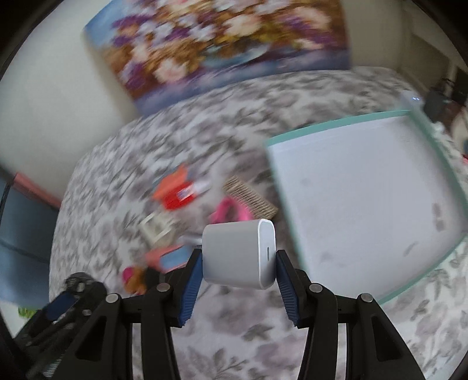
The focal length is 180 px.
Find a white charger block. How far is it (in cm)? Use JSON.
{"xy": [239, 251], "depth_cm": 9.9}
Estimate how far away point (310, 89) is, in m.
0.28
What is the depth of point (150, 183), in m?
0.31
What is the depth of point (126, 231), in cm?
28.6
